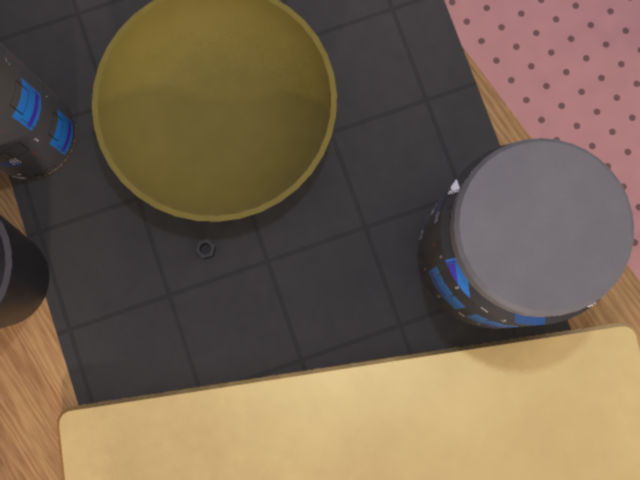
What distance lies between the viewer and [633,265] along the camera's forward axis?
1.32 m

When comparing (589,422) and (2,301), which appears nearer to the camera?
(2,301)

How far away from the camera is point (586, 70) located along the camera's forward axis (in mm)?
1358

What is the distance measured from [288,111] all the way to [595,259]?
196 mm

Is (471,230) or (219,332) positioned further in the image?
(219,332)

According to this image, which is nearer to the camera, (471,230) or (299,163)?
(471,230)

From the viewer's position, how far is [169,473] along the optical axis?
42.6 centimetres

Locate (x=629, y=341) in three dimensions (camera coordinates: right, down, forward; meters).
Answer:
(0.167, 0.055, 0.434)

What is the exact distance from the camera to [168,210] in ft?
1.38

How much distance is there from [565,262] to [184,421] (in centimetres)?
21.6

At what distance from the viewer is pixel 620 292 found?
1.476 ft

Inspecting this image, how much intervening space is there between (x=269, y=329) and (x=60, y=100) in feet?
0.56

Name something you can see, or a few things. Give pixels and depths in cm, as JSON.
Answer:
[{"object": "jar", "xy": [527, 236], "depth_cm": 34.1}]

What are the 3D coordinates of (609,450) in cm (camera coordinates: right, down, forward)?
(15.3, 11.1, 42.7)

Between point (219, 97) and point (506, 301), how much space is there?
212 millimetres

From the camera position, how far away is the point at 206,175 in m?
0.46

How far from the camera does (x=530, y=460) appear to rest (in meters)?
0.43

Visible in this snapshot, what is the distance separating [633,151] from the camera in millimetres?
1340
